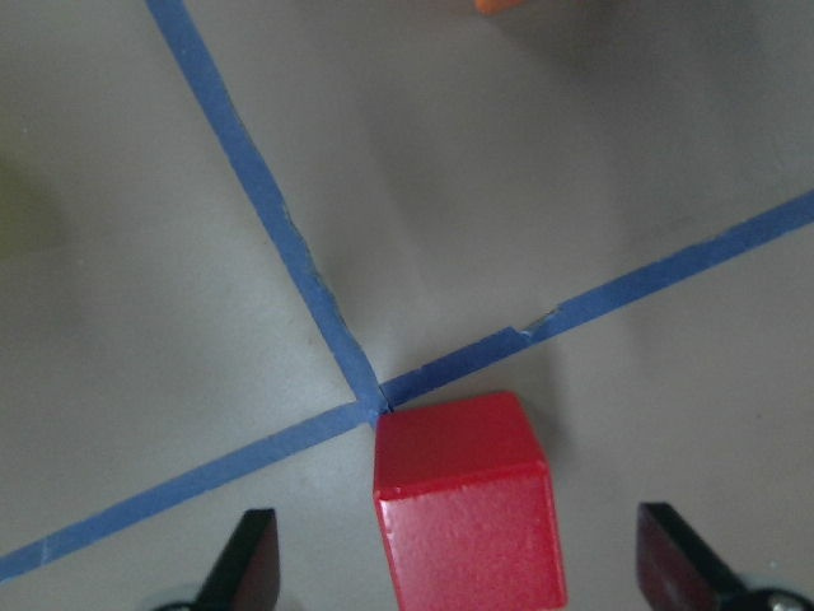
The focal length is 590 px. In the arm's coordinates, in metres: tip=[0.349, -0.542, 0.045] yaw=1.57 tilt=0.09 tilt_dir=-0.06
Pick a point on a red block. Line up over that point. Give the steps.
Red block: at (467, 514)
Where the gripper would land: (452, 517)
Error right in the picture ~ 0.004 m
Error up in the picture ~ 0.001 m
Picture right, in the arm's axes = (cos(yaw), sin(yaw)) = (cos(1.57), sin(1.57)) = (0.001, 1.000)
Picture up, in the arm's axes = (-sin(yaw), cos(yaw)) = (-1.000, 0.001)
Move = error right * picture right + error up * picture up = 0.004 * (0.001, 1.000) + 0.001 * (-1.000, 0.001) = (-0.001, 0.004) m
Goal = tip + move = (0.349, -0.542) + (-0.001, 0.004) = (0.348, -0.538) m
Distance to move = sqrt((-0.001)**2 + 0.004**2) = 0.004 m
Already lined up (within 0.02 m)? 0.004 < 0.02, so yes
